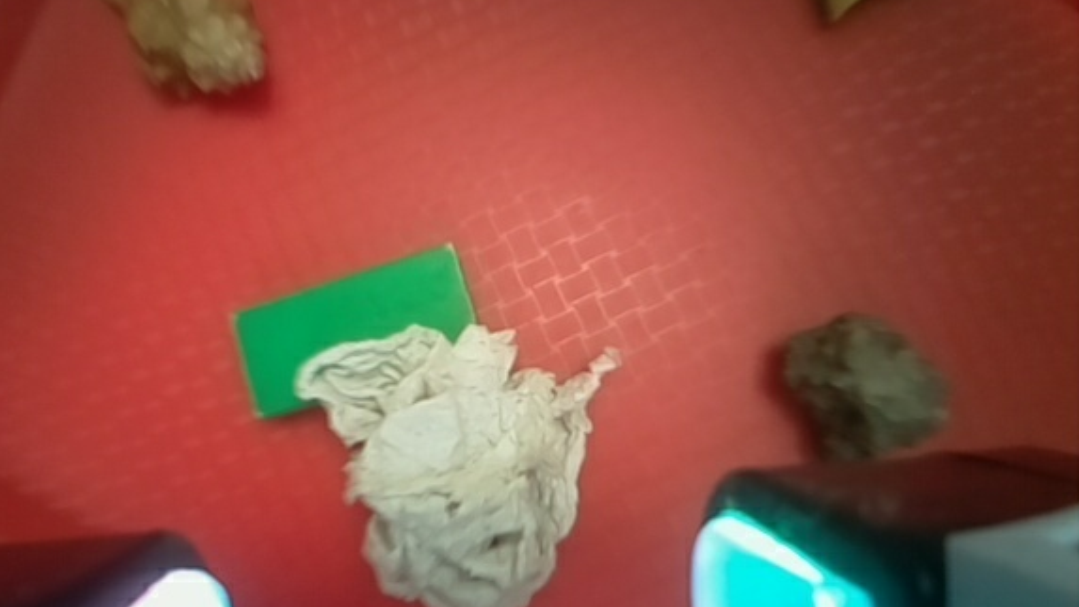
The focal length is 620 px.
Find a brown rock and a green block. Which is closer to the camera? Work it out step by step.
Brown rock: pixel (863, 383), depth: about 13.2 cm
Green block: pixel (354, 325), depth: about 15.5 cm
Compare the depths: 13.2 < 15.5
Closer to the camera: brown rock
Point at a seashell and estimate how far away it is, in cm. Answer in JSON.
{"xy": [185, 29], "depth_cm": 15.8}
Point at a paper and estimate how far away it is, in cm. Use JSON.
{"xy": [462, 468], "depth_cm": 13.4}
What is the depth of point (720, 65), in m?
0.172
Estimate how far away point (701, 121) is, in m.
0.170
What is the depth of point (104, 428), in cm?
17.3
